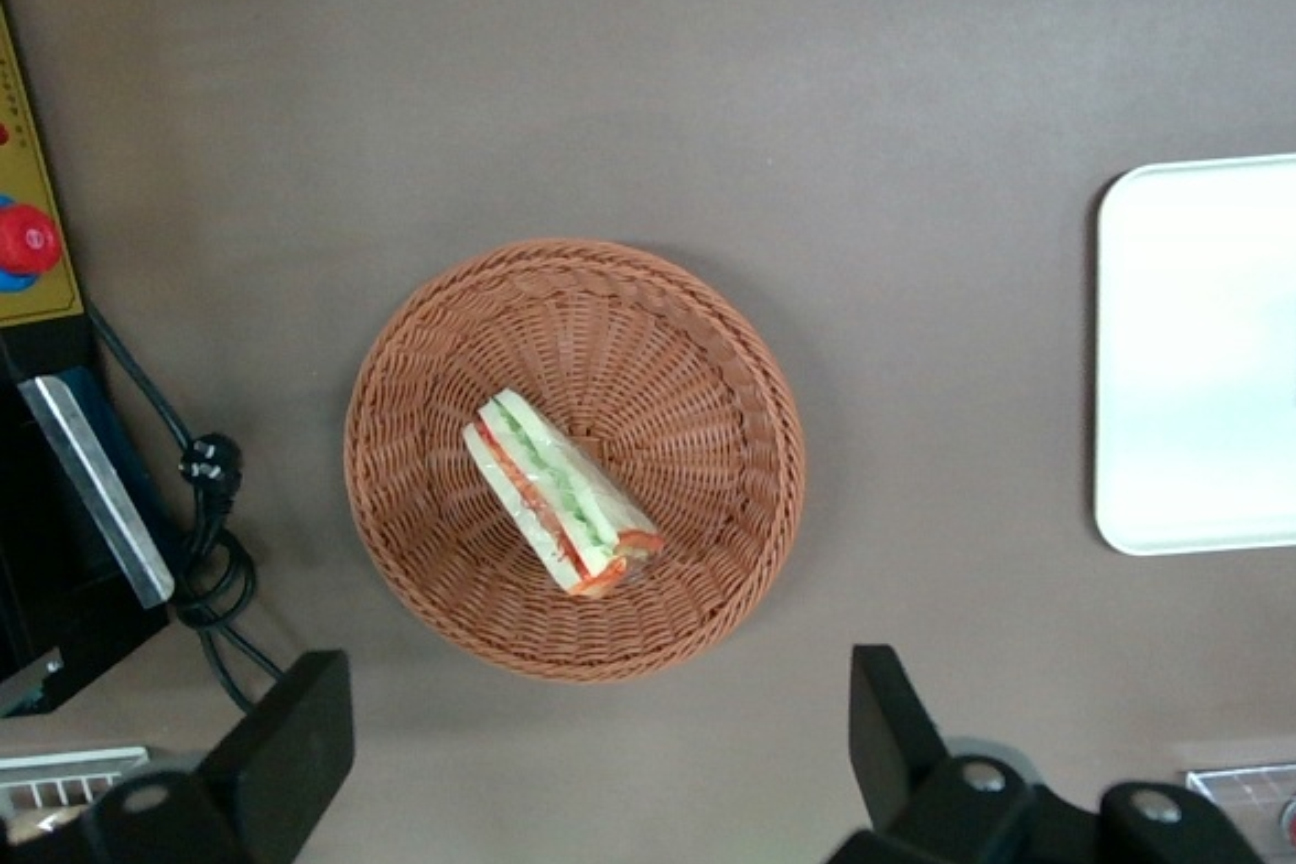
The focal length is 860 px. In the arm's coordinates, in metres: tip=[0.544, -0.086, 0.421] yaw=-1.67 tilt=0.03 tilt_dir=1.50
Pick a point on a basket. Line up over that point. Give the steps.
Basket: pixel (708, 362)
Spot straight below the gripper: (709, 351)
Error right in the image ≈ -0.001 m
Error up in the image ≈ -0.009 m
Image right, in the arm's axes = (cos(yaw), sin(yaw)) = (cos(-1.67), sin(-1.67)) = (-0.099, -0.995)
Image up, in the arm's axes = (-sin(yaw), cos(yaw)) = (0.995, -0.099)
Move = error right × image right + error up × image up = -0.001 × (-0.099, -0.995) + (-0.009) × (0.995, -0.099) = (-0.009, 0.002) m
Goal = tip + move = (0.544, -0.086) + (-0.009, 0.002) = (0.535, -0.084) m
Distance to move = √((-0.009)² + 0.002²) = 0.009 m
Lined up to begin with (within 0.02 m)? 0.009 < 0.02, so yes
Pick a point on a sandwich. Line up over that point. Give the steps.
Sandwich: pixel (556, 492)
Spot straight below the gripper: (709, 351)
Error right in the image ≈ -0.089 m
Error up in the image ≈ -0.074 m
Image right, in the arm's axes = (cos(yaw), sin(yaw)) = (cos(-1.67), sin(-1.67)) = (-0.099, -0.995)
Image up, in the arm's axes = (-sin(yaw), cos(yaw)) = (0.995, -0.099)
Move = error right × image right + error up × image up = -0.089 × (-0.099, -0.995) + (-0.074) × (0.995, -0.099) = (-0.065, 0.096) m
Goal = tip + move = (0.544, -0.086) + (-0.065, 0.096) = (0.479, 0.010) m
Distance to move = √((-0.065)² + 0.096²) = 0.116 m
Lined up to begin with (within 0.02 m)? 0.116 ≥ 0.02, so no
